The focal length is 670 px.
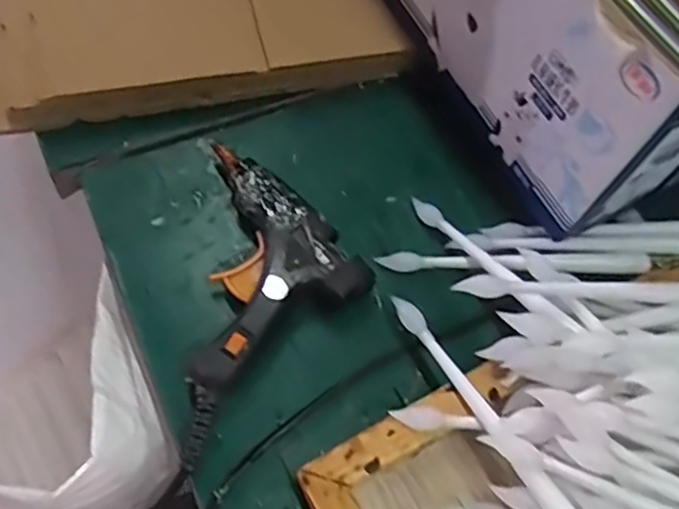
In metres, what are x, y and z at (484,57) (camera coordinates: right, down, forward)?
(0.079, -0.107, 0.364)

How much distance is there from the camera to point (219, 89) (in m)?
0.41

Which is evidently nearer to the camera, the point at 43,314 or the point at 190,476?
the point at 190,476

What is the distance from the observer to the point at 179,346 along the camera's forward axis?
35.9cm

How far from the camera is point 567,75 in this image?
31.1 cm

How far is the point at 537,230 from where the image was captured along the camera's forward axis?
0.39m

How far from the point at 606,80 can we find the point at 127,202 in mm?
264

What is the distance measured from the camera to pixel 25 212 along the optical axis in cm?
53.9

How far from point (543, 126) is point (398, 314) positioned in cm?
12.2

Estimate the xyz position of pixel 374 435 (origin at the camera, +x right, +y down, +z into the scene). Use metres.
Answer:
(0.016, 0.084, 0.310)

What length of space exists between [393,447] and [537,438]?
0.07 meters

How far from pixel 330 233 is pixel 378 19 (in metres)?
0.18

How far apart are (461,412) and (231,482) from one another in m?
0.11

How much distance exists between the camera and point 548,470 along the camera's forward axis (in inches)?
11.47

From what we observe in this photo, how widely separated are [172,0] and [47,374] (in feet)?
1.35

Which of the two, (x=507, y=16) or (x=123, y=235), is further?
(x=123, y=235)

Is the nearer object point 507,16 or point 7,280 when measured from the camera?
point 507,16

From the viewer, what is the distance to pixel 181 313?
0.37m

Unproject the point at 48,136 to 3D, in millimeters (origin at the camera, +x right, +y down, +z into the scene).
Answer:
(-177, -72, 402)

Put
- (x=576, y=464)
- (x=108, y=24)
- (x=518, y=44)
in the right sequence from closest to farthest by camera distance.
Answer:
(x=576, y=464), (x=518, y=44), (x=108, y=24)

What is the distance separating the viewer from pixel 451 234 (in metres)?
0.39

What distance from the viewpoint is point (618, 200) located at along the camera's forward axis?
0.35 m

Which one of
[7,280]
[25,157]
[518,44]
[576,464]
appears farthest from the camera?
[7,280]
